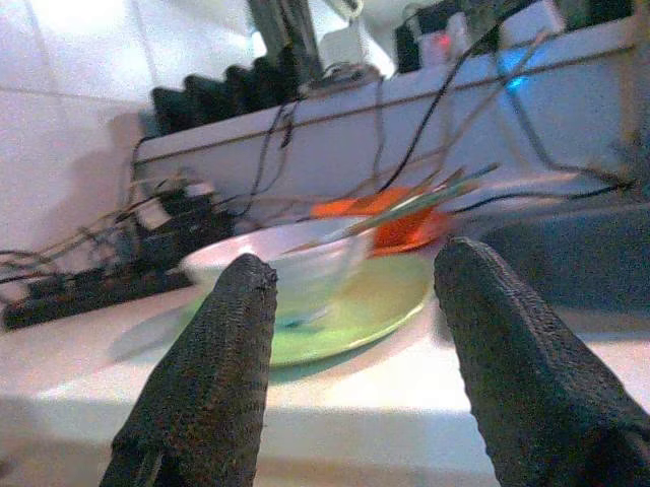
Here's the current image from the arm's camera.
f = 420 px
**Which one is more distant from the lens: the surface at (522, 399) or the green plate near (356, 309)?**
green plate near (356, 309)

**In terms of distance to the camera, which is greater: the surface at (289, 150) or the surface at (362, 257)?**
surface at (289, 150)

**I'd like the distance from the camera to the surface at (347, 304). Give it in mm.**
335

